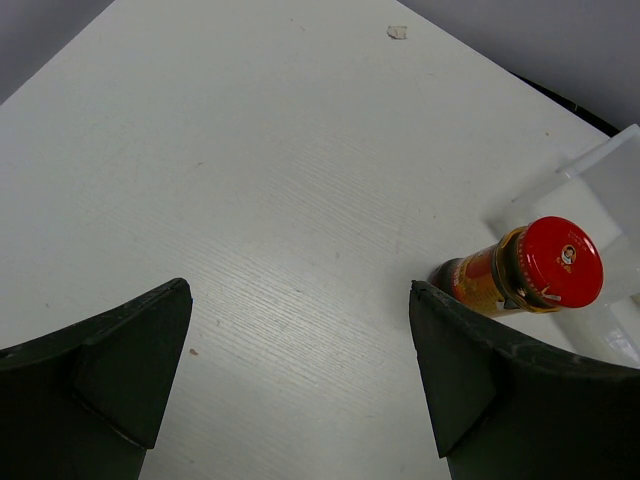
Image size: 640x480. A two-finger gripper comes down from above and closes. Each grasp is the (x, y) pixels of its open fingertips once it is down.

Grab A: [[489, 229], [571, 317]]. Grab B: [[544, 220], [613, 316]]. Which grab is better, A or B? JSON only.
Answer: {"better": "A", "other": "slips"}

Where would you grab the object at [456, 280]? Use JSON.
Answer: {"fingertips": [[509, 217], [557, 326]]}

